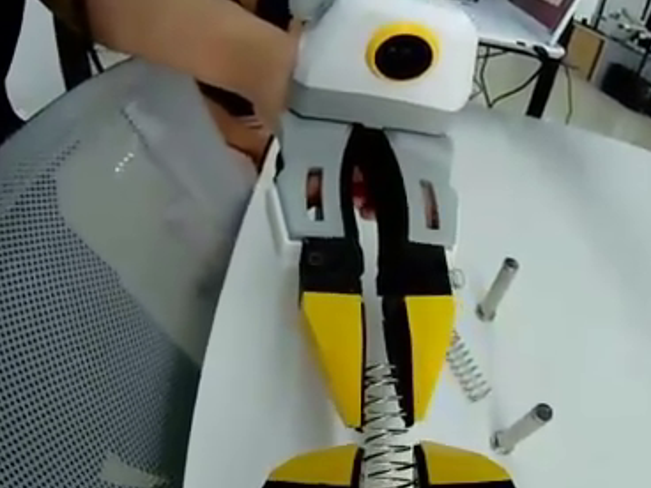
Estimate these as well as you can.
Report the depth value at the pin at 520,428.
(a) 4 inches
(b) 6 inches
b
Quick one: depth of the surface at 361,7?
(a) 15 inches
(b) 10 inches
(c) 7 inches
(d) 5 inches
d
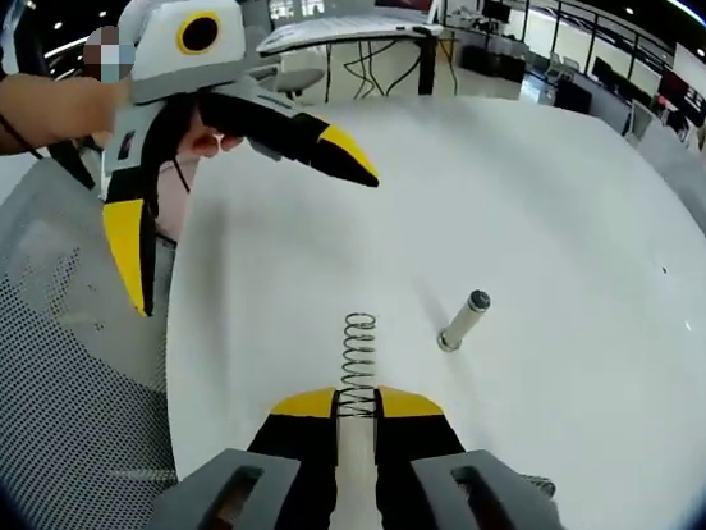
Report the depth value at the pin at 464,321.
(a) 5 inches
(b) 3 inches
(c) 15 inches
(d) 9 inches
a
Quick one: depth of the spring at 358,346?
(a) 7 inches
(b) 13 inches
a
